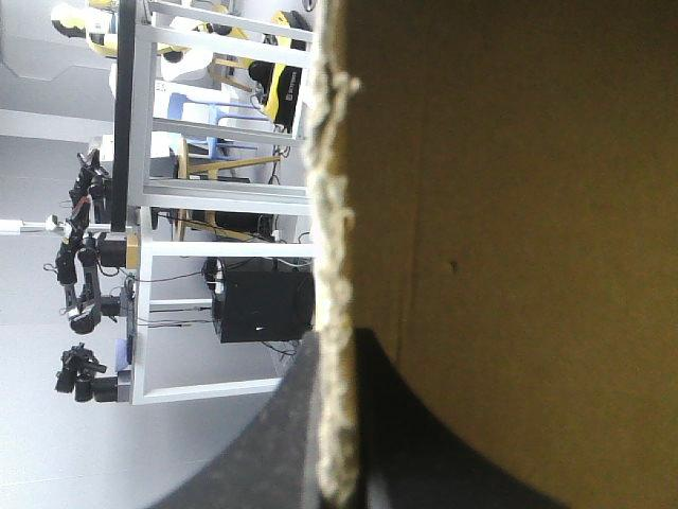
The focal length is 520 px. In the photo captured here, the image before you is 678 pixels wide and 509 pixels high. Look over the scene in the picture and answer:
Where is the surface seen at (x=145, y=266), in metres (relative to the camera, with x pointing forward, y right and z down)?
(1.982, -0.715, 0.147)

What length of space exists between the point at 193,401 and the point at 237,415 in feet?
0.858

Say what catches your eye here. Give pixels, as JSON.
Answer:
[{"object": "board", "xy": [509, 212]}]

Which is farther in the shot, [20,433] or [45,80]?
[45,80]

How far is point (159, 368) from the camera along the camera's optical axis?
2991mm

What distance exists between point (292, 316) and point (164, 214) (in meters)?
1.478

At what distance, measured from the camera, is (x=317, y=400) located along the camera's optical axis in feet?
0.279

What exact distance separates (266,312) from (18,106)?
4275mm

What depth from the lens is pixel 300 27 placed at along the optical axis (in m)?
3.445

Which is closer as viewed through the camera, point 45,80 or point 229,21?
point 229,21

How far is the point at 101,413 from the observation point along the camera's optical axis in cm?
274.0

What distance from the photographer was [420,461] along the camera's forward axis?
6.7 centimetres

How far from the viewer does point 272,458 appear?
69 mm

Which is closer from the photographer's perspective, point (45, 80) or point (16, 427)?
point (16, 427)

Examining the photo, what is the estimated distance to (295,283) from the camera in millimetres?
2427

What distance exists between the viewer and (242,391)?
2.456 metres

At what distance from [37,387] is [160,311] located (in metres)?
0.715

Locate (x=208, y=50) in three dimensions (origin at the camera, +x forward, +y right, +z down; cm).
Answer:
(175.9, -42.5, -59.3)
